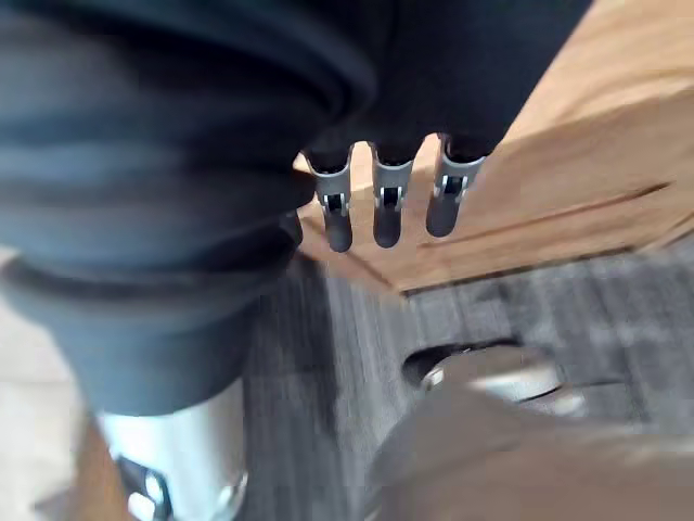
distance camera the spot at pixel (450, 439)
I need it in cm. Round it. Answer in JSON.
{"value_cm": 26}

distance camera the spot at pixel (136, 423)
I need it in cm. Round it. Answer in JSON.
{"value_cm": 14}

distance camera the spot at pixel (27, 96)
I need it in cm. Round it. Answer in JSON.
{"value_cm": 5}

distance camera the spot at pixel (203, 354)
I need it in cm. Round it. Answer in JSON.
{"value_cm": 12}

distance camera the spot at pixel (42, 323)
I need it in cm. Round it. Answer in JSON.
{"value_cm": 9}

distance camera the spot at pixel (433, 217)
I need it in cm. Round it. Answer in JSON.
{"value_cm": 18}

